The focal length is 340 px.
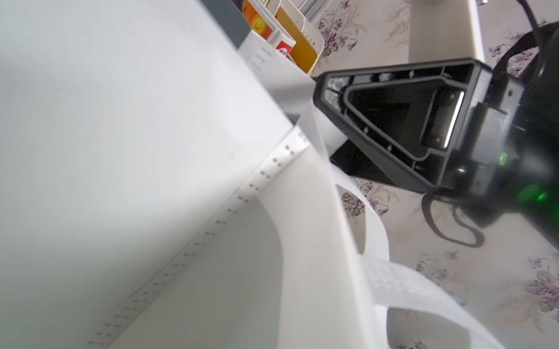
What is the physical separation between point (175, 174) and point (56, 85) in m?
0.03

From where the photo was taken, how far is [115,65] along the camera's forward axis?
0.05 meters

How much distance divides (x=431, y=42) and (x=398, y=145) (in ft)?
0.24

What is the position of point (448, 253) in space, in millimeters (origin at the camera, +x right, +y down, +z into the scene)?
(355, 165, 794)

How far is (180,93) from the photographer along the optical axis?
61 millimetres

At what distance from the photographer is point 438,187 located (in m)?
0.20

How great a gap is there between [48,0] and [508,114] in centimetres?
21.4

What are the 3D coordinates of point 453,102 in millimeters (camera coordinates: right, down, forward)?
(86, -33, 193)

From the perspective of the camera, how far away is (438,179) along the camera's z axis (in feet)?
0.63

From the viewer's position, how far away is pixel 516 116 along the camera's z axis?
217 mm

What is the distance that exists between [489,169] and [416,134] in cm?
3.9

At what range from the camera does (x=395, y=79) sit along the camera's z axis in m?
0.20

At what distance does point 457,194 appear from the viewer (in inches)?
7.87

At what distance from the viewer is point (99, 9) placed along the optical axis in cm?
4.8

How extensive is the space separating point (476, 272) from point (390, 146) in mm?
702

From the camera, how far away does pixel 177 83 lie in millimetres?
60

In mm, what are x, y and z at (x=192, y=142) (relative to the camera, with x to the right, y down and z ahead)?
(-18, -6, 66)
